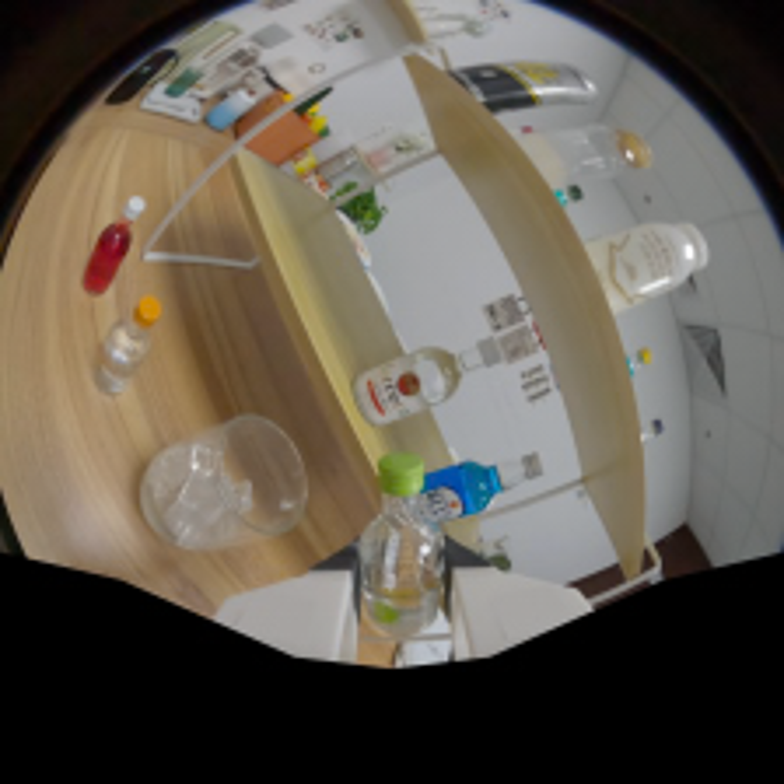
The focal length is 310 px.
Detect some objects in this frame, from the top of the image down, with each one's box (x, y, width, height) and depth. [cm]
1. wooden shelf: [406, 56, 238, 522], 17.0 cm
2. wooden shelf: [234, 154, 246, 392], 21.8 cm
3. green potted plant: [329, 182, 59, 52], 120.7 cm
4. white bottle: [354, 340, 150, 87], 18.7 cm
5. blue bottle: [420, 455, 122, 73], 19.8 cm

